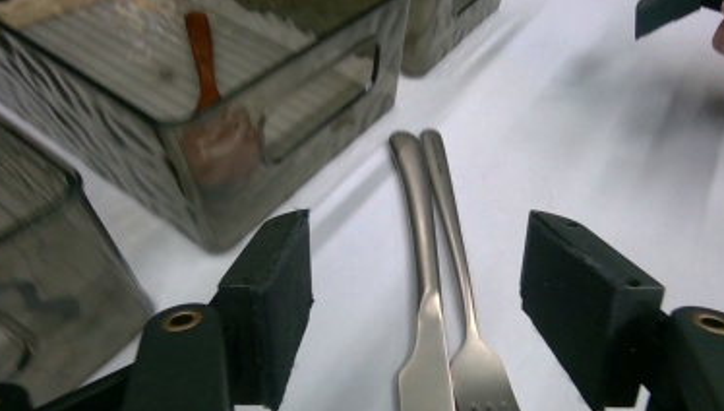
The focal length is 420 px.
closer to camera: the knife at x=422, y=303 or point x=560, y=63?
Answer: The knife at x=422, y=303.
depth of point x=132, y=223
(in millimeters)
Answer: 202 millimeters.
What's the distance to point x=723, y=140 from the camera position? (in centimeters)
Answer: 27.1 centimeters.
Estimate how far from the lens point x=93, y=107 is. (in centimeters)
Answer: 16.1 centimeters.
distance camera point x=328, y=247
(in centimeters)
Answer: 20.0 centimeters.
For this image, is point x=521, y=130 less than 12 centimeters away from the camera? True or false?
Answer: False.
